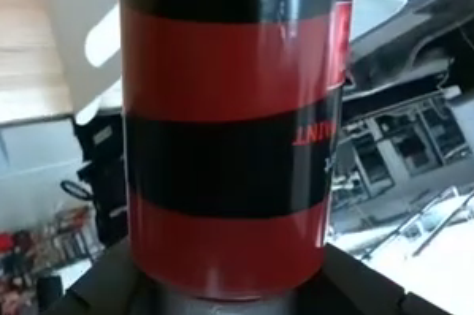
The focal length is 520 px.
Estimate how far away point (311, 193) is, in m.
0.076
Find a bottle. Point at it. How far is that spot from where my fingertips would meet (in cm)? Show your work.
Where the fingertips would meet: at (223, 247), depth ≈ 11.0 cm
Bottle: at (237, 105), depth ≈ 6.9 cm
Ahead = object depth - fingertip depth = 6.9 - 11.0 = -4.1 cm
Right of the fingertips ≈ -0.2 cm
Down from the fingertips ≈ -2.6 cm
Straight-line distance = √(ahead² + right² + down²) = √((-4.1)² + (-0.2)² + (-2.6)²) = 4.9 cm
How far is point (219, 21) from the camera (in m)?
0.065
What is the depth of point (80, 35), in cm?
25.8
